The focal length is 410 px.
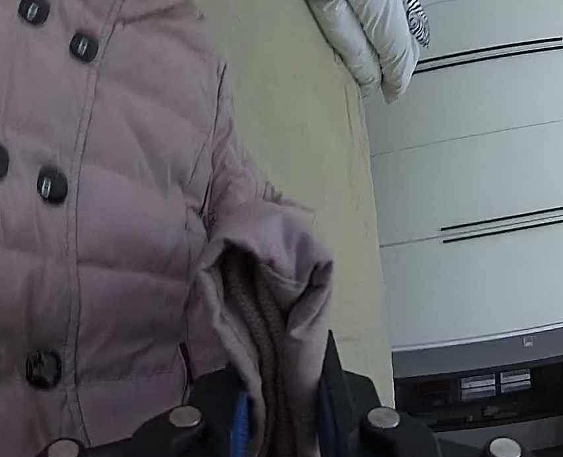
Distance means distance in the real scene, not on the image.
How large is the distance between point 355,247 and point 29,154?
82.6cm

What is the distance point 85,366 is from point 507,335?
1844mm

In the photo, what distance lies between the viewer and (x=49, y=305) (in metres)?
0.209

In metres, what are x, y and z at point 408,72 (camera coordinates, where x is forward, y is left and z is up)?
(1.354, -0.463, 0.570)

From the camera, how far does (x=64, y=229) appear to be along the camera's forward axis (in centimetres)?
23.0

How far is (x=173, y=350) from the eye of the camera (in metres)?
0.301

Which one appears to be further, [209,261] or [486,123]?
[486,123]

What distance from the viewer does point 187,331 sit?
1.053 feet

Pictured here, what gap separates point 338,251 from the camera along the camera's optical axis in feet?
2.773

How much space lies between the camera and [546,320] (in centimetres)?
151.7

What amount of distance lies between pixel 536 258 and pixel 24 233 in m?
1.928

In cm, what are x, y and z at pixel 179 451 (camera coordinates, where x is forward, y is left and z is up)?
(7.0, 2.0, -4.4)

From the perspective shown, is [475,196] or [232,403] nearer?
[232,403]

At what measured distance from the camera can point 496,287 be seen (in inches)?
65.75

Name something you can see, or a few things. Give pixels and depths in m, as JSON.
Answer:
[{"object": "sleeve cuff", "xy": [280, 339], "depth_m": 0.107}, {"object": "cream bed", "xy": [280, 55], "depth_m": 0.726}]

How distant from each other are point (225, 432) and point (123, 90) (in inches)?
11.54

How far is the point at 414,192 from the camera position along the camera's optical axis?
76.96 inches

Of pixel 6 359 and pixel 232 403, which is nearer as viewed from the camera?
pixel 232 403
